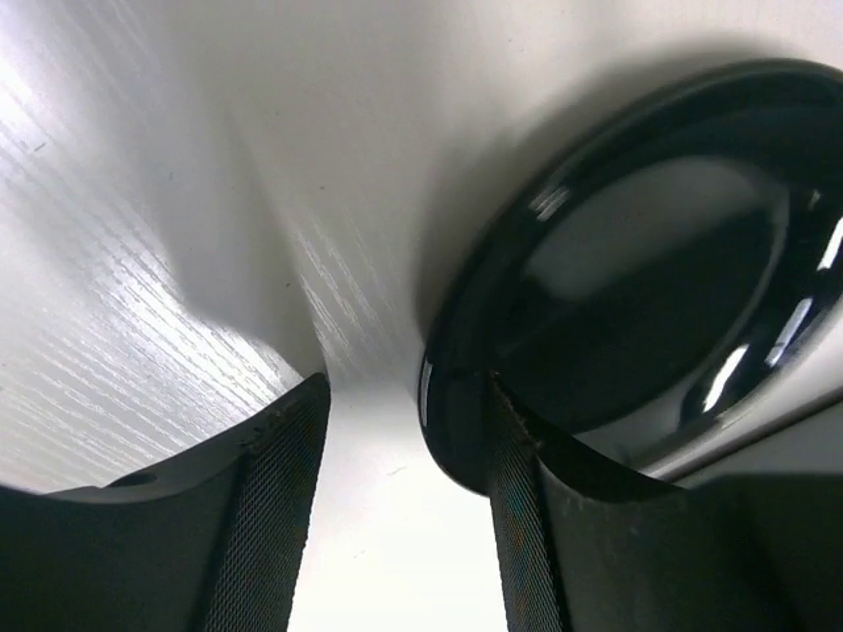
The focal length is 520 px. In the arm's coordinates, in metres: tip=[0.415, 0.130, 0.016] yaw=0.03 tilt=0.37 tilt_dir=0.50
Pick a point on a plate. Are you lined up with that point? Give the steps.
Plate: pixel (634, 262)
Going straight down, the gripper lands at: (395, 366)
Gap right in the image ≈ 0.066 m
Gap up in the image ≈ 0.029 m
Image right, in the arm's axes = (cos(yaw), sin(yaw)) = (cos(0.03), sin(0.03)) = (1.000, 0.030)
Image up, in the arm's axes = (-sin(yaw), cos(yaw)) = (-0.030, 1.000)
Move = gap right · image right + gap up · image up = 0.066 · (1.000, 0.030) + 0.029 · (-0.030, 1.000) = (0.065, 0.031) m
Target = tip + move = (0.415, 0.130) + (0.065, 0.031) = (0.480, 0.161) m
Distance to move = √(0.065² + 0.031²) = 0.072 m
Lined up (within 0.02 m)? 0.072 ≥ 0.02, so no
